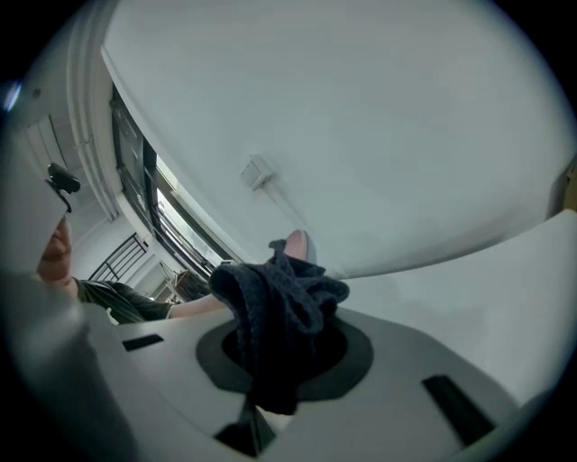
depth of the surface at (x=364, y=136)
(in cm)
26.2 cm
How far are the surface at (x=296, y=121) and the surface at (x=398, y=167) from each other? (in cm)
28.6 cm
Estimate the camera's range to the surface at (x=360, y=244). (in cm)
44.9 cm
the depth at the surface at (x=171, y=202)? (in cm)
129.4 cm
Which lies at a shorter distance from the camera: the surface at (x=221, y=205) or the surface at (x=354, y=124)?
the surface at (x=354, y=124)
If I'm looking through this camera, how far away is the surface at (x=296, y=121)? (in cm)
29.4 cm
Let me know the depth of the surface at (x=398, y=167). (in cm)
27.0 cm
